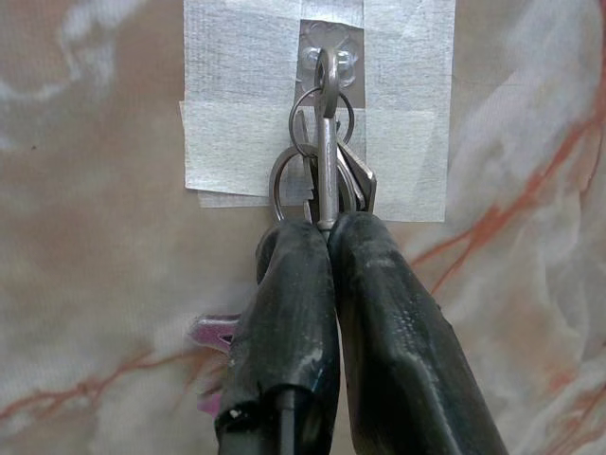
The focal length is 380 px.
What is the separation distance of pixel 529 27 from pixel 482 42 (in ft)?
0.068

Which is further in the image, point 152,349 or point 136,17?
point 152,349

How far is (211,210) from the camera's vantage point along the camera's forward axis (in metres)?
0.124

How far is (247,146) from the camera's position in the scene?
12.1 cm

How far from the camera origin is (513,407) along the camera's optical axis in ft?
0.678

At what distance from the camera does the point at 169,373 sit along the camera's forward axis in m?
0.140

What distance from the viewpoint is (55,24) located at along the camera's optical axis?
3.94 inches

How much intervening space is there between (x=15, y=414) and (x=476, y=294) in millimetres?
183

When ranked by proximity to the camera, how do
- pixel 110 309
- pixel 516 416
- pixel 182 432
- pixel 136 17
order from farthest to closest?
pixel 516 416 → pixel 182 432 → pixel 110 309 → pixel 136 17

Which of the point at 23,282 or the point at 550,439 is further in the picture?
the point at 550,439

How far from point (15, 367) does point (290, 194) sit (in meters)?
0.105

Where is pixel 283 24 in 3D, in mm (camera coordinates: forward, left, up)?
(113, 3, 60)

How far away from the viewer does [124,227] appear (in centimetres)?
11.9

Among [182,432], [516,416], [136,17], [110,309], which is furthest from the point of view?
[516,416]

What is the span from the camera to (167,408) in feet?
0.476

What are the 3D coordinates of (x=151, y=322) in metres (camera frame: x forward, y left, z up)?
(0.131, 0.050, -0.034)

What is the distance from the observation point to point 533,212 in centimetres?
16.2

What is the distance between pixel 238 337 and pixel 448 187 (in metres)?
0.112

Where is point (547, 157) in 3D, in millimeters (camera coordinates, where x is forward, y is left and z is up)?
(153, -103, 27)

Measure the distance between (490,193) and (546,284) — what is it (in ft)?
0.218

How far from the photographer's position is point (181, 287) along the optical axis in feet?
0.425

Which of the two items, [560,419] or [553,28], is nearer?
[553,28]

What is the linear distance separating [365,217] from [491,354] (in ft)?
0.474
